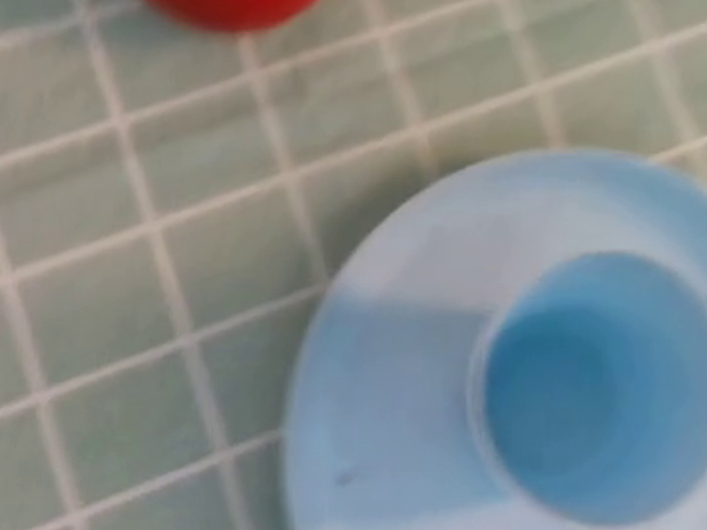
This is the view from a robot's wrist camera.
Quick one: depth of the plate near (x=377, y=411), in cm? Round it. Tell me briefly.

It's 43 cm away.

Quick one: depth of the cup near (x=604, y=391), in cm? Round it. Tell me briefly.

It's 43 cm away.

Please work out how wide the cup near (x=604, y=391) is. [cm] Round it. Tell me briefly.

I'd put it at 9 cm.

